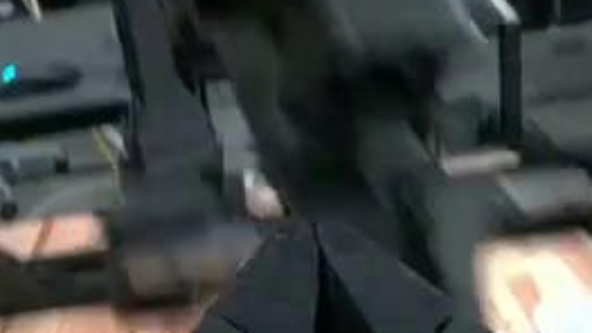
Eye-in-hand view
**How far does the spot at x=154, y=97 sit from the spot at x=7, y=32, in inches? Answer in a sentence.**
I get 40.2 inches.

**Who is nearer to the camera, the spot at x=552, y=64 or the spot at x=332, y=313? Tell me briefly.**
The spot at x=332, y=313.

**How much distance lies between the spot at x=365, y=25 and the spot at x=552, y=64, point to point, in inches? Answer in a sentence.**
It comes to 142.5 inches.

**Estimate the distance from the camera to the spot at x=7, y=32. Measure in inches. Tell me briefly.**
57.7 inches.

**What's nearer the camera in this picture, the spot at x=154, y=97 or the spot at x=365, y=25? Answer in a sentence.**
The spot at x=365, y=25 is in front.

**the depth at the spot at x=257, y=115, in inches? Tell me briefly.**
Approximately 10.9 inches.

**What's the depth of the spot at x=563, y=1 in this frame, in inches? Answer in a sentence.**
I'd say 143.2 inches.

